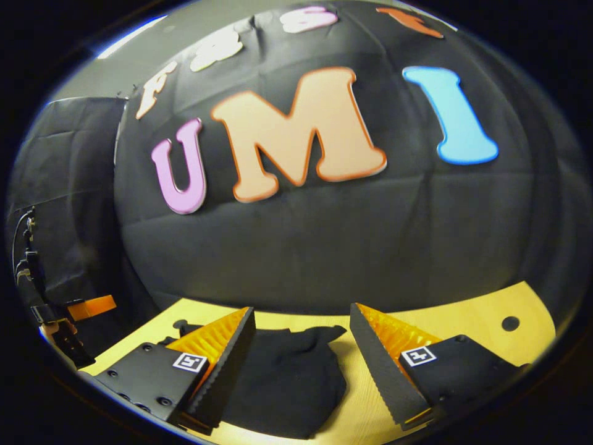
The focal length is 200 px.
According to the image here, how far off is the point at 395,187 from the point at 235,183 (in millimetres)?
347

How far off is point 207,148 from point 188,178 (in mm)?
107

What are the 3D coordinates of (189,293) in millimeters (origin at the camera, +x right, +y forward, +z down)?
(-369, 592, 267)

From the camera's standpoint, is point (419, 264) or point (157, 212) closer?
point (419, 264)

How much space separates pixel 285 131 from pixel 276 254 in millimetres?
314

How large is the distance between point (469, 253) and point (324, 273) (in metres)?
0.348

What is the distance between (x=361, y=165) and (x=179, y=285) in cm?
68.5

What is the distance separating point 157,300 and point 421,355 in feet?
3.143

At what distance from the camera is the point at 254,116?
0.408 meters

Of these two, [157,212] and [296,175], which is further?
[157,212]

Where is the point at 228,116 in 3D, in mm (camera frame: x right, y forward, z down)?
(-165, 423, -303)

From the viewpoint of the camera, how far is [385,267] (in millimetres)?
395

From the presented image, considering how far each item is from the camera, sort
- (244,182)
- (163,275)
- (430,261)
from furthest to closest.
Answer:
(163,275) → (244,182) → (430,261)

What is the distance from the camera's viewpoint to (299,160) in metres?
0.402

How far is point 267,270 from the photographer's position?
1.595 feet

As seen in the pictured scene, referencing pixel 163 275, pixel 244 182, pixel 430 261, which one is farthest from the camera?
pixel 163 275

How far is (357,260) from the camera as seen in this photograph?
0.412 m

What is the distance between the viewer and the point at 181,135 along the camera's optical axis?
0.457m

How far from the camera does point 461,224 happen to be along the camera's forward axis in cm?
32.4

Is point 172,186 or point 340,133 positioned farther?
point 172,186

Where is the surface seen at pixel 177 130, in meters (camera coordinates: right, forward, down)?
(-0.335, 0.456, -0.309)

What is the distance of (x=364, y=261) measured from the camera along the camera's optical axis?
40.7cm

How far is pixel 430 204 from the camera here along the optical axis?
1.119 ft
